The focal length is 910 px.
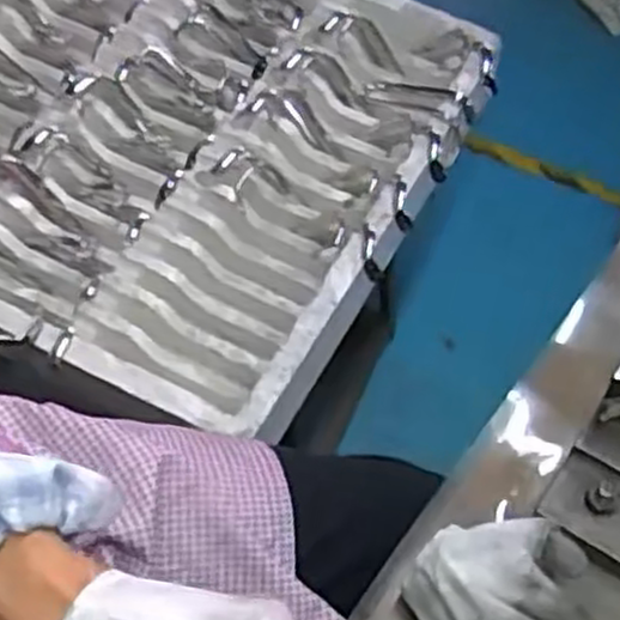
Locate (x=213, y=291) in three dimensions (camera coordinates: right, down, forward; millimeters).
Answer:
(-92, -17, 880)

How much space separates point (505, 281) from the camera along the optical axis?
1.51 metres

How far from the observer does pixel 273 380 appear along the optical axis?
31.15 inches

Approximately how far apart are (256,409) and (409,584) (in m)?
0.37

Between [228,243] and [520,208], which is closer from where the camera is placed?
[228,243]

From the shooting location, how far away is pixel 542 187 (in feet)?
5.27

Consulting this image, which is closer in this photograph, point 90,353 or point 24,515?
point 24,515

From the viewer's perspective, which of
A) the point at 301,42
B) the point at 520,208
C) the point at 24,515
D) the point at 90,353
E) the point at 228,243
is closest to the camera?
the point at 24,515

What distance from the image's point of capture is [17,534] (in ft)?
1.08

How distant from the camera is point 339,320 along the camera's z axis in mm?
865

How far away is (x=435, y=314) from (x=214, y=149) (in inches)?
26.99

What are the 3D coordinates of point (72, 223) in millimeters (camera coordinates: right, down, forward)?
(-235, -84, 921)

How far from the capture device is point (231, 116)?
0.96 meters

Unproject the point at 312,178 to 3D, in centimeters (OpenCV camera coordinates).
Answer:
(0.4, -13.4, 94.9)

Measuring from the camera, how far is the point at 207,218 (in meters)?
0.90

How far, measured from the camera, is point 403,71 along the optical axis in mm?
1051

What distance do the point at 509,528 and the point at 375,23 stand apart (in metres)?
0.76

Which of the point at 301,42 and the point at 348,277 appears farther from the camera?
the point at 301,42

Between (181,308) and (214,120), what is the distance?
22.7 cm

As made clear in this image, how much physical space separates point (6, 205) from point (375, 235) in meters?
0.36

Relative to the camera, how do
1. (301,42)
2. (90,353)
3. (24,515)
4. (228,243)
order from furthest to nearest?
(301,42) > (228,243) > (90,353) > (24,515)

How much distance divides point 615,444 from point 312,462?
0.26 m

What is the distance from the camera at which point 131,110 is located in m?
0.99
